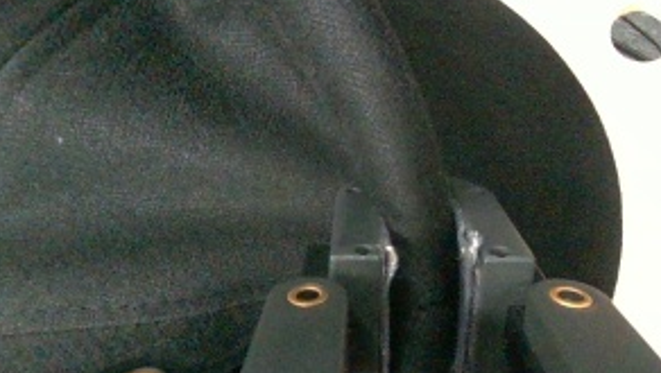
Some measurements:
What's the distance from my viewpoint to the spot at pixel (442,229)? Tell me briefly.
Somewhere near 88 mm.

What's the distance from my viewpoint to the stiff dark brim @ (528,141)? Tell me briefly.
Somewhere near 148 mm.

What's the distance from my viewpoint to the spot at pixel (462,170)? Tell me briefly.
Somewhere near 149 mm.

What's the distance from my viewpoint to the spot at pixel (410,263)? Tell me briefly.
Somewhere near 87 mm.

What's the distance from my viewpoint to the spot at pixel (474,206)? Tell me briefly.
Somewhere near 94 mm.

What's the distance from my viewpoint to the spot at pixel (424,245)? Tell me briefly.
Somewhere near 87 mm.

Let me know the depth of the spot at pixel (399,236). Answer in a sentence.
I'd say 88 mm.

